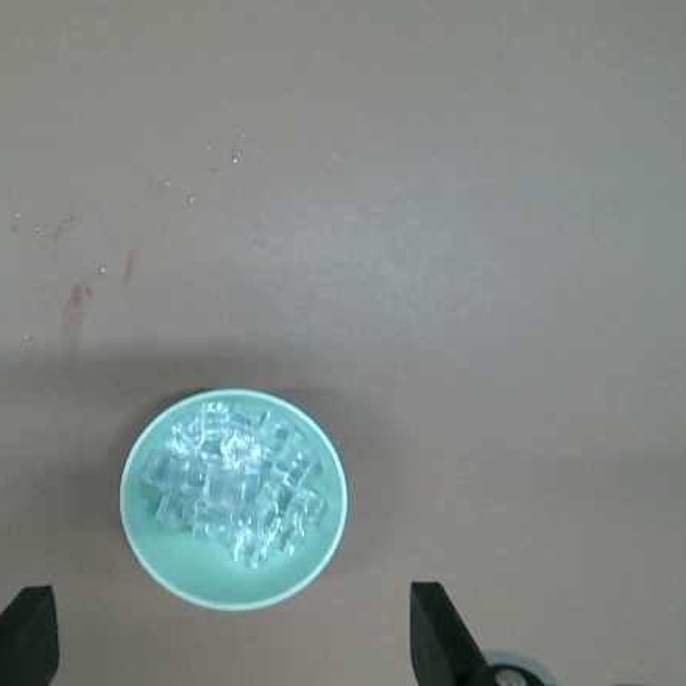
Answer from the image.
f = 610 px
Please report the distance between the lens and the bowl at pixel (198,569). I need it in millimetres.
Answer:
Maybe 388 millimetres.
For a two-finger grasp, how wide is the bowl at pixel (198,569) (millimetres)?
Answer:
About 136 millimetres across.
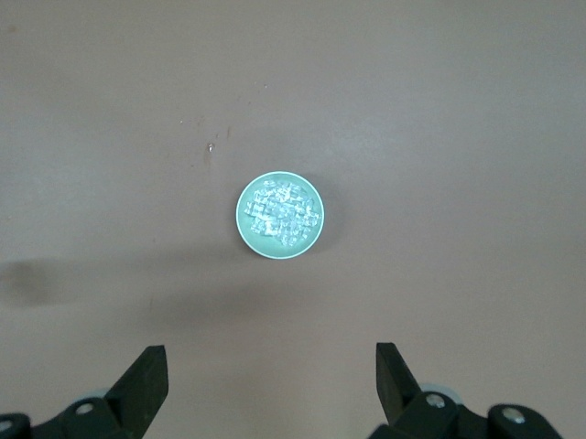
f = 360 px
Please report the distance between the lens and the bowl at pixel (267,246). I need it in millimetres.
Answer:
Maybe 575 millimetres.
